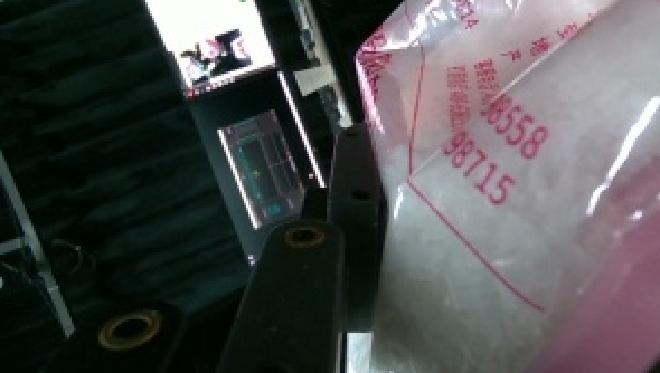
- What's the z-distance of the bag @ (600, 121) from the camera (inches)? Number only.
= 2.3
- Tell me the distance from the camera to the surface at (151, 199). Answer in inches. Number only.
= 109.0
- What's the depth of the surface at (12, 316) in this frame (inches)? Number only.
= 112.7
- Would the surface at (249, 188) be farther from the viewpoint than the surface at (542, 226)? (Y/N)
= Y.
- Tell me the distance from the viewpoint to the surface at (23, 130). Answer in inches. Number only.
= 109.7
